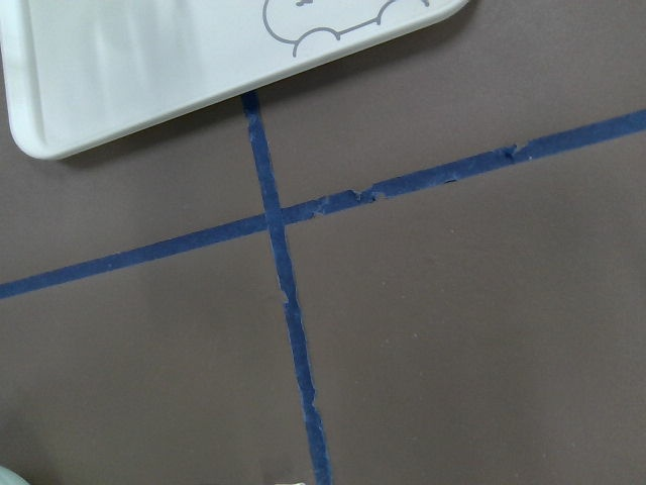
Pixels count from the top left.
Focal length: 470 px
### Depth estimate for the spot at pixel (102, 299), please. In mm, please.
Roughly 295 mm.

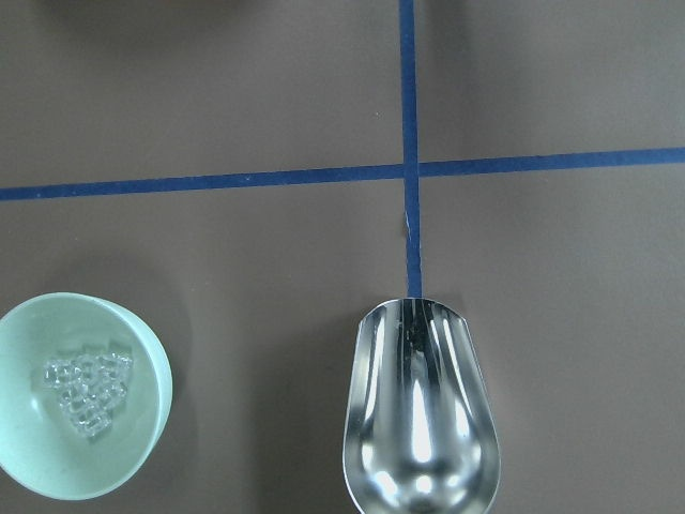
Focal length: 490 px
### Depth estimate for the spot at pixel (641, 314), please. In mm, please.
Roughly 328 mm.

